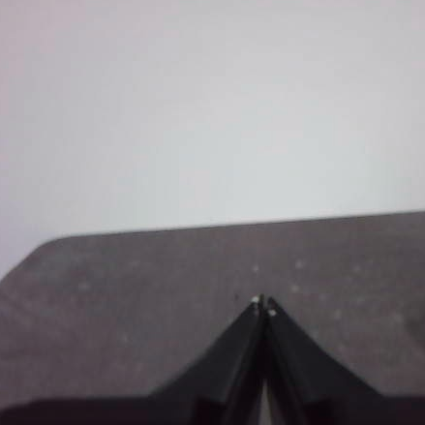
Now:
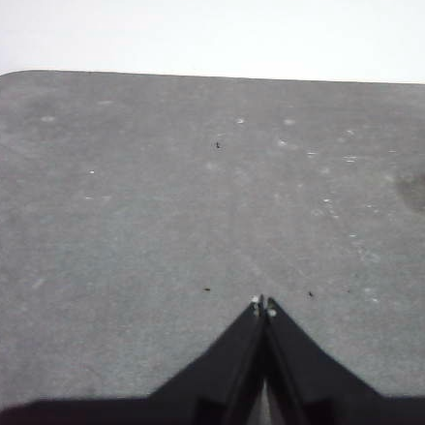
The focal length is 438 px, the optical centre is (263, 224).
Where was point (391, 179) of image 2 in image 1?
[400, 318]
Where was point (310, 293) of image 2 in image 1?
out of view
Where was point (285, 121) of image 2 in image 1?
[296, 264]
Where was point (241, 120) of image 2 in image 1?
[256, 267]
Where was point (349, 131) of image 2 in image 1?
[357, 269]
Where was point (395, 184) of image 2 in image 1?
[404, 323]
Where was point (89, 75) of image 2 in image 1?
[119, 235]
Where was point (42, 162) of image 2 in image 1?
[80, 332]
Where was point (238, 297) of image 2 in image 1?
out of view
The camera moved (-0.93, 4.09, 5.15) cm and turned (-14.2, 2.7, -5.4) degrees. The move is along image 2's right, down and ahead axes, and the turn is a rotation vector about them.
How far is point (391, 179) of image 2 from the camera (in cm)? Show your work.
Match in image 1: (400, 318)
Lens distortion: small
Corrected for the turn = (400, 318) rotated by (14.2, -2.7, 5.4) degrees = (370, 219)
Shift in y = 219 − 179 = 40 px
Pixels from centre = 219 − 224 = -5 px
Depth = (focal length × move down − pixels from centre × move ahead) / shift = (438 × 4.09 − (-5) × 5.15) / 40 = (1791.42 − (-25.75)) / 40 = 1817.17 / 40 = 45.4 cm
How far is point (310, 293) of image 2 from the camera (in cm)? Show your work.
Match in image 1: out of view, so can't triangulate
Estimated depth ≈ 31.0 cm
